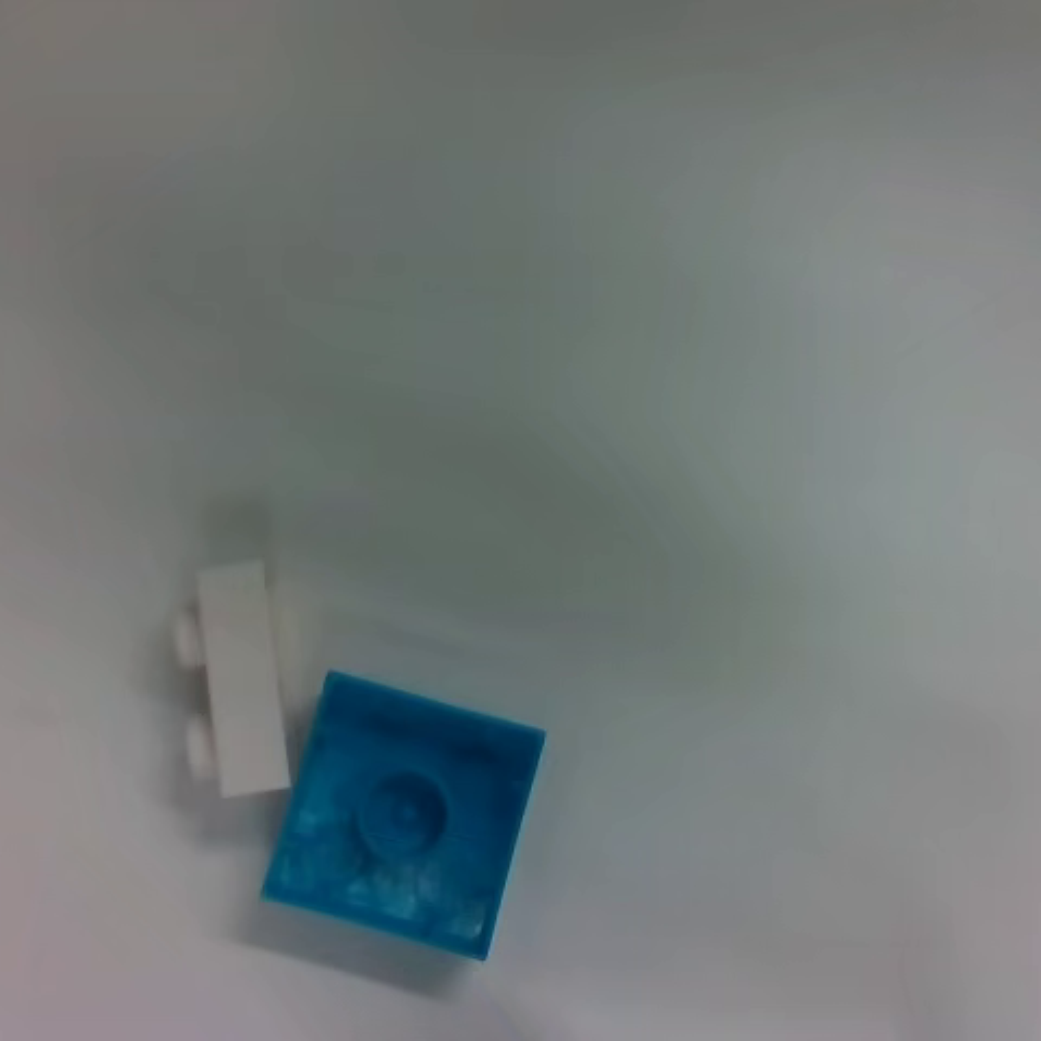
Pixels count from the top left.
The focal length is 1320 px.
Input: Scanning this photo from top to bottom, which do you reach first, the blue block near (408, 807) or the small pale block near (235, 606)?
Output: The small pale block
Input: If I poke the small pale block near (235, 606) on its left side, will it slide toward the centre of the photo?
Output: Yes
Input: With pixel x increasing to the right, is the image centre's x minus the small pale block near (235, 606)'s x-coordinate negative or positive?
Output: Positive
